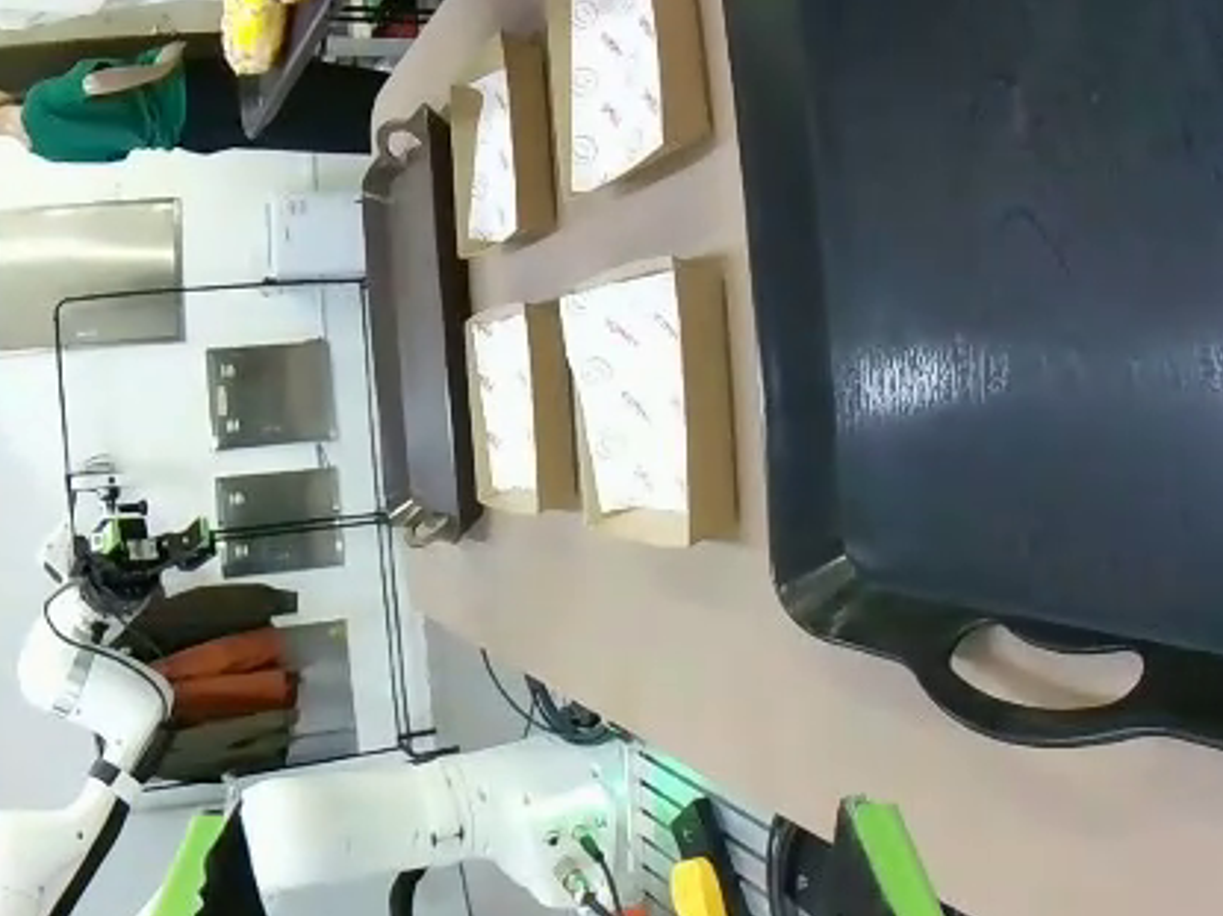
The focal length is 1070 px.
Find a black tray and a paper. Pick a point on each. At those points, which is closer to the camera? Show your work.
Black tray: pixel (414, 272), depth: about 97.2 cm
Paper: pixel (617, 128), depth: about 56.8 cm
Comparison: 56.8 < 97.2
Answer: paper
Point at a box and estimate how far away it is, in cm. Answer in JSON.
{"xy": [623, 7], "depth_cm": 54.1}
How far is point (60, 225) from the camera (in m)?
3.595
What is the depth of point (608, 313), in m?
0.586
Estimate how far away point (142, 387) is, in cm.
374.8
